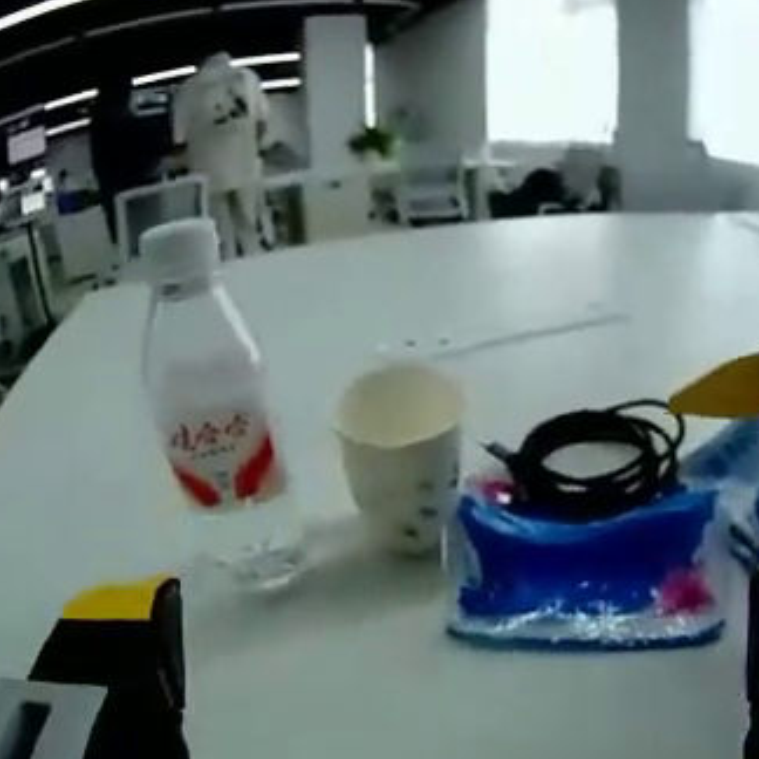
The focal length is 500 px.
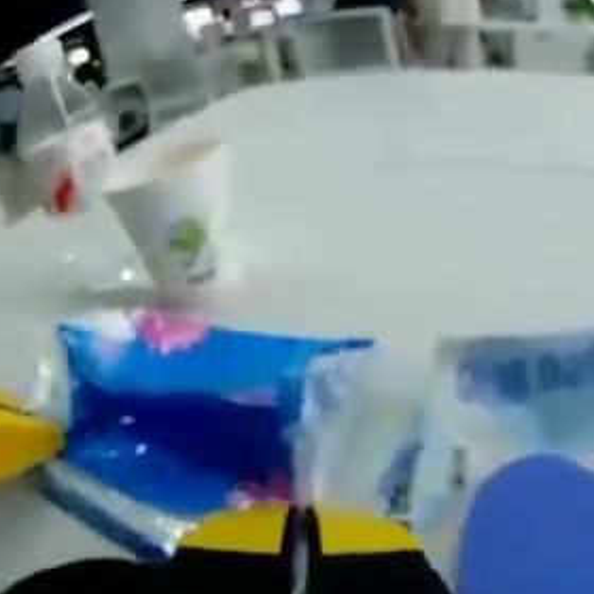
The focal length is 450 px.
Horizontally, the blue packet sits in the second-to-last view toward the right.
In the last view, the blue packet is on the left.
